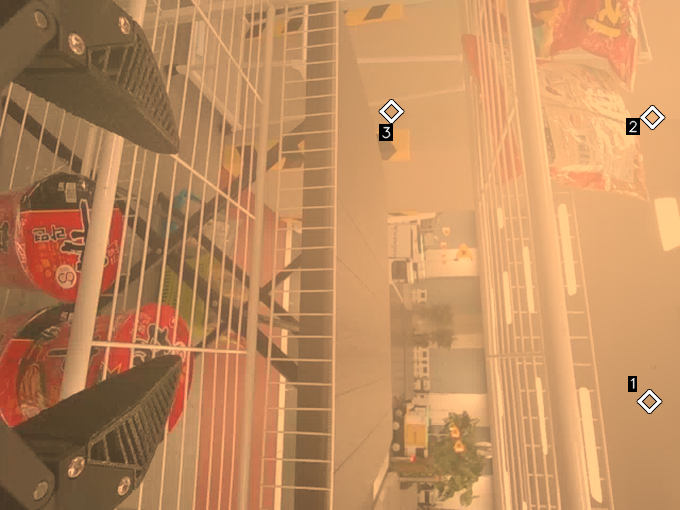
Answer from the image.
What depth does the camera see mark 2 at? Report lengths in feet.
4.7
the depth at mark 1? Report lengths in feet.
6.6
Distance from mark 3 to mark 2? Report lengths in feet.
3.0
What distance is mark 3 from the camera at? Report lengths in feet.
5.5
